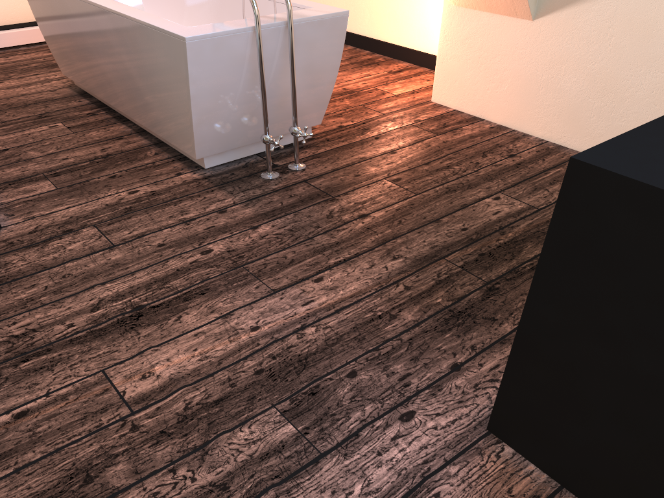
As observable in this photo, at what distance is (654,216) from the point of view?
2.94 ft

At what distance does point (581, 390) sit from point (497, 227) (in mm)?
1225

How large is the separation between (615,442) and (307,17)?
2.03m

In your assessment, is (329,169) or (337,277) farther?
(329,169)

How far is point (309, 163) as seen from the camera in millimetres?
2815

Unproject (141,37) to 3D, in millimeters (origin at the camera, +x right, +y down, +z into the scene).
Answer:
(-818, -1002, 2460)

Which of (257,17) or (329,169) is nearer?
(257,17)

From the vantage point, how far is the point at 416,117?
3343 millimetres

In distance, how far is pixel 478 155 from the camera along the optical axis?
2894 mm

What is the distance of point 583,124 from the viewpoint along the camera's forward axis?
2861mm

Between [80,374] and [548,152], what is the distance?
7.92 feet

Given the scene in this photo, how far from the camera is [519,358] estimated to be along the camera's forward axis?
50.3 inches

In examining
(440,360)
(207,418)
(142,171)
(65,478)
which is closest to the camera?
(65,478)

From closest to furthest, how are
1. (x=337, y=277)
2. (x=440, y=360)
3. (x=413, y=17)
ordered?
(x=440, y=360) < (x=337, y=277) < (x=413, y=17)

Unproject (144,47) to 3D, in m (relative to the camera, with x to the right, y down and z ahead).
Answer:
(-0.80, -0.97, 2.47)

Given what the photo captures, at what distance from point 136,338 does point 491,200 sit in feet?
5.17

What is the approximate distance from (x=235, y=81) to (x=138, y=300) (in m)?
1.05

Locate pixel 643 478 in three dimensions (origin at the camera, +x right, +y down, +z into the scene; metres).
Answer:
(0.63, 0.42, 1.16)

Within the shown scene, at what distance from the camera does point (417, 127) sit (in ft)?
10.5

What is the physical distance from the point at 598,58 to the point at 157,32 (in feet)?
6.49

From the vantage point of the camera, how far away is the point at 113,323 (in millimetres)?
1831

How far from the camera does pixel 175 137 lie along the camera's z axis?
8.82 feet

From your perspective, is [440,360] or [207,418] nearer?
[207,418]
